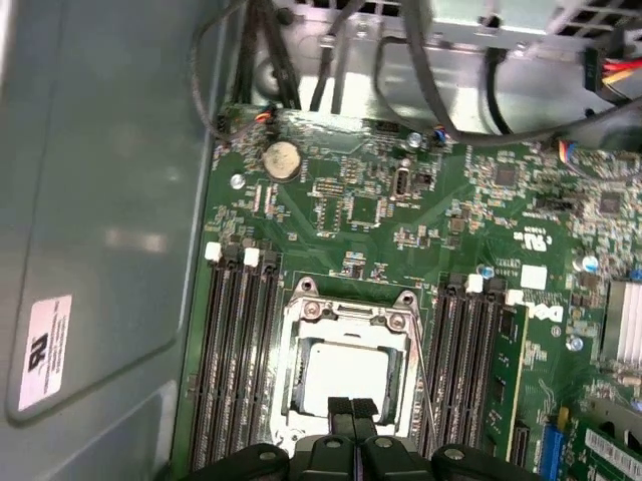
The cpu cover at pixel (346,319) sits 213 mm from the camera.
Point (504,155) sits 217 mm from the camera.
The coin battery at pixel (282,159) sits 216 mm from the camera.
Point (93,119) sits 123 mm from the camera.
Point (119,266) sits 149 mm from the camera.
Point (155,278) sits 181 mm from the camera.
